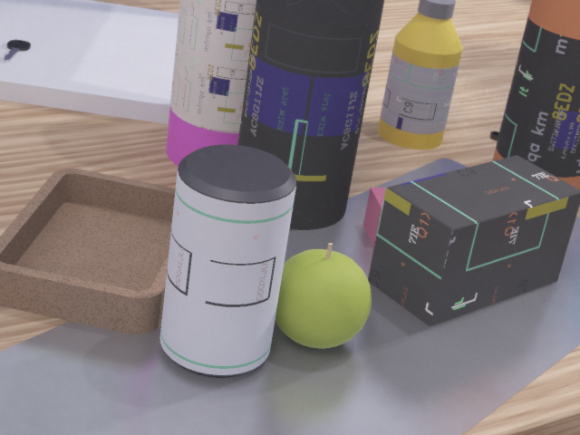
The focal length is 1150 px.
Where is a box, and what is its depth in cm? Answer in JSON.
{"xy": [472, 237], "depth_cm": 72.9}
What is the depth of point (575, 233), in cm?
89.5
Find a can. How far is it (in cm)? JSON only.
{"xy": [226, 259], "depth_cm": 62.4}
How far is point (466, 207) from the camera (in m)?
0.741
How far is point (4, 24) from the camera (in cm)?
107.4
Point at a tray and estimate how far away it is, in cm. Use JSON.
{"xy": [91, 247], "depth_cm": 76.8}
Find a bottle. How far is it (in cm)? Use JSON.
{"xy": [421, 78], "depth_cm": 96.5}
